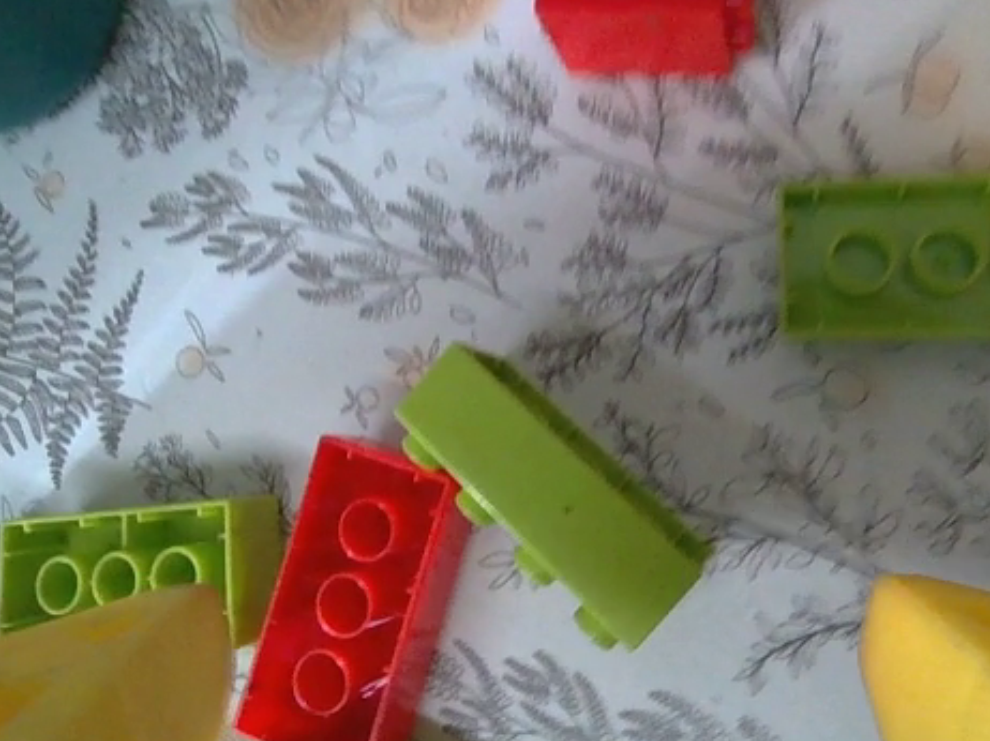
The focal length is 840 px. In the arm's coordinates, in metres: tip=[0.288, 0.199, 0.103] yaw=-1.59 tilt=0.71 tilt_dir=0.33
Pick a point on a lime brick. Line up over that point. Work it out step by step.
Lime brick: pixel (553, 495)
Going straight down, the gripper lands at: (637, 574)
Error right in the picture ≈ -0.015 m
Error up in the picture ≈ 0.014 m
Picture right, in the arm's axes = (cos(yaw), sin(yaw)) = (cos(-1.59), sin(-1.59)) = (-0.019, -1.000)
Picture up, in the arm's axes = (-sin(yaw), cos(yaw)) = (1.000, -0.019)
Move = error right × picture right + error up × picture up = -0.015 × (-0.019, -1.000) + 0.014 × (1.000, -0.019) = (0.014, 0.015) m
Goal = tip + move = (0.288, 0.199) + (0.014, 0.015) = (0.302, 0.214) m
Length of the move = √(0.014² + 0.015²) = 0.021 m
Lined up before moving (within 0.02 m)? 0.021 ≥ 0.02, so no
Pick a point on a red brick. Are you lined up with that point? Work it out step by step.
Red brick: pixel (352, 607)
Going straight down, the gripper lands at: (637, 574)
Error right in the picture ≈ -0.062 m
Error up in the picture ≈ -0.008 m
Picture right, in the arm's axes = (cos(yaw), sin(yaw)) = (cos(-1.59), sin(-1.59)) = (-0.019, -1.000)
Picture up, in the arm's axes = (-sin(yaw), cos(yaw)) = (1.000, -0.019)
Move = error right × picture right + error up × picture up = -0.062 × (-0.019, -1.000) + (-0.008) × (1.000, -0.019) = (-0.007, 0.062) m
Goal = tip + move = (0.288, 0.199) + (-0.007, 0.062) = (0.281, 0.261) m
Length of the move = √((-0.007)² + 0.062²) = 0.062 m
Lined up (within 0.02 m)? 0.062 ≥ 0.02, so no
